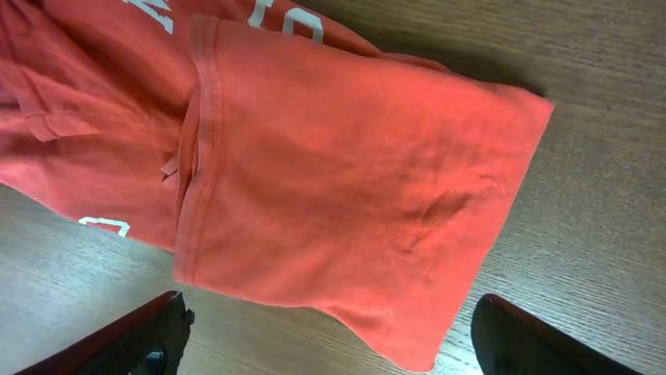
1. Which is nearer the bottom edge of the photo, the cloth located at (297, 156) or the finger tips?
The finger tips.
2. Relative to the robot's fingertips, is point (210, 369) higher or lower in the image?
Lower.
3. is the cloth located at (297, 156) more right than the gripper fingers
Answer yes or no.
No.
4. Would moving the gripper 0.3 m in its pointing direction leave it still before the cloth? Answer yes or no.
No.
